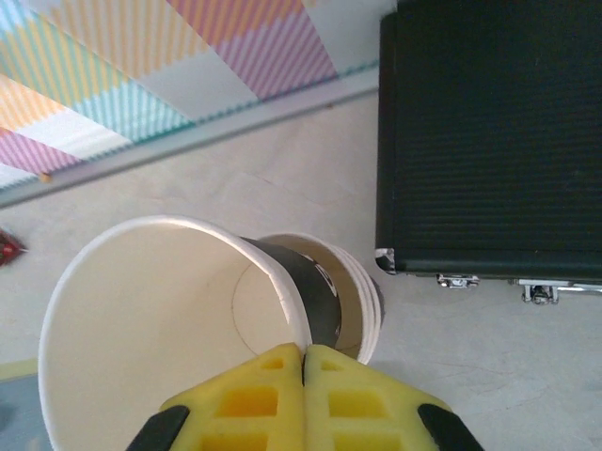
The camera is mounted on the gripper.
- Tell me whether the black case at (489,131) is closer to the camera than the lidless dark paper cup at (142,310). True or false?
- false
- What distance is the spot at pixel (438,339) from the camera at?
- approx. 284 millimeters
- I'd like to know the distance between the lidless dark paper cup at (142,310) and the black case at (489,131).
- approx. 223 millimeters
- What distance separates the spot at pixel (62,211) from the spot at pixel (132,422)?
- approx. 427 millimeters
